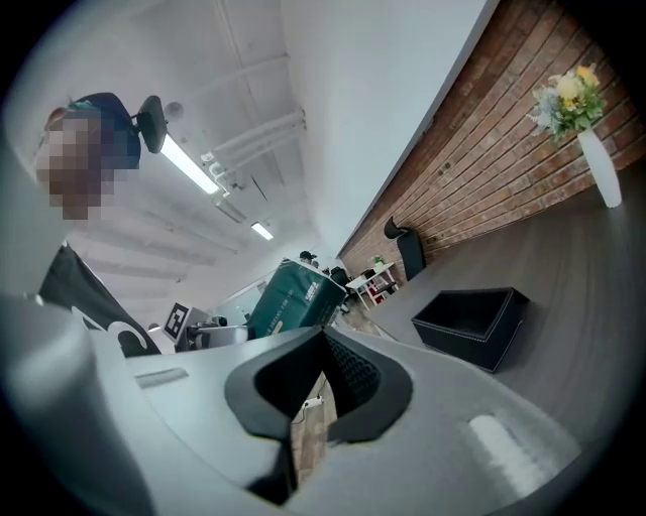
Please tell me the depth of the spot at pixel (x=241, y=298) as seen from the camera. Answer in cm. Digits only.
447.3

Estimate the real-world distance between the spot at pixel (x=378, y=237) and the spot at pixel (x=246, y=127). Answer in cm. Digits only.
231.6

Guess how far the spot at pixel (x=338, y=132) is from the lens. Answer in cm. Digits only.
117.9

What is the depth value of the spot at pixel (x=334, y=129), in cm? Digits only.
119.7

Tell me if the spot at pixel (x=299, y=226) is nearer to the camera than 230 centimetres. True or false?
False

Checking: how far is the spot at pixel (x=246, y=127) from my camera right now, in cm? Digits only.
158.0

